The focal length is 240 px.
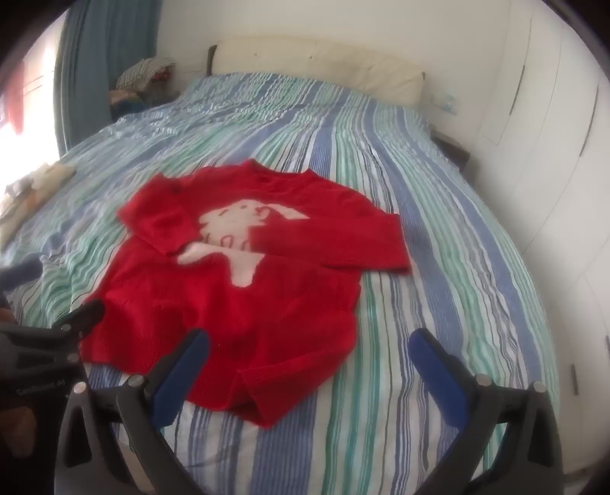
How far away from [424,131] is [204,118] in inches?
48.04

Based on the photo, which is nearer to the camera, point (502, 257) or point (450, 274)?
point (450, 274)

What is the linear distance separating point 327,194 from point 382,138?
638 millimetres

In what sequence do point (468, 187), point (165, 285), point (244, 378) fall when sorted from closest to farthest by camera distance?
point (244, 378), point (165, 285), point (468, 187)

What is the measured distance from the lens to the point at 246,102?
3.460ft

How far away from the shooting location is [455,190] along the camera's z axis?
56.3 cm

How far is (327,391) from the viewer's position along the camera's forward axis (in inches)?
8.09

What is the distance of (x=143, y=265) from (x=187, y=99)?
1531 millimetres

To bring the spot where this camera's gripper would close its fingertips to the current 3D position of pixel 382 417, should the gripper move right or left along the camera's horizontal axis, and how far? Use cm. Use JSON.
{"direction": "right", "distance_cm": 7.4}

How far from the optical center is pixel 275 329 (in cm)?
22.9

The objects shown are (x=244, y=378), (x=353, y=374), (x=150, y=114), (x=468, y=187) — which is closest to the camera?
(x=244, y=378)

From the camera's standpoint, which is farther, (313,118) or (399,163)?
(313,118)

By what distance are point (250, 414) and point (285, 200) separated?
33.7 cm

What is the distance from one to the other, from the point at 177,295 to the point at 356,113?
131.3cm

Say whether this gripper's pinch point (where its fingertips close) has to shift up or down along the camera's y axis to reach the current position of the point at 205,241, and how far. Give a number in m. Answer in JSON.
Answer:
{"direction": "up", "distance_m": 0.065}

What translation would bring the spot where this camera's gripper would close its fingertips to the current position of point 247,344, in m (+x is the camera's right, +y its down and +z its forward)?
(-0.060, 0.044, 0.084)

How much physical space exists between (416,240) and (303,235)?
0.216 metres

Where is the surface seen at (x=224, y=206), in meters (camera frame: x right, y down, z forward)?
(-0.142, -0.096, 0.378)

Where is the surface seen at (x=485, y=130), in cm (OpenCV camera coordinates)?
(142.3, -105.4, 124.2)

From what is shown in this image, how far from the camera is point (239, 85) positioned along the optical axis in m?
1.171

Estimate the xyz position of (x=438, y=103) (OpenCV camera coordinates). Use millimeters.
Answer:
(1036, -1257, 1321)

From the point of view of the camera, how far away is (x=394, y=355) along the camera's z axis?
0.236 metres

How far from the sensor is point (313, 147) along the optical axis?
0.604 metres

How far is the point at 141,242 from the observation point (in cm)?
28.5

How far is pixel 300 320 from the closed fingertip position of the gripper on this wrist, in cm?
11.7

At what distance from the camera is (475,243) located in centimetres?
40.5

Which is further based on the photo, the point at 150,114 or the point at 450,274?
the point at 150,114
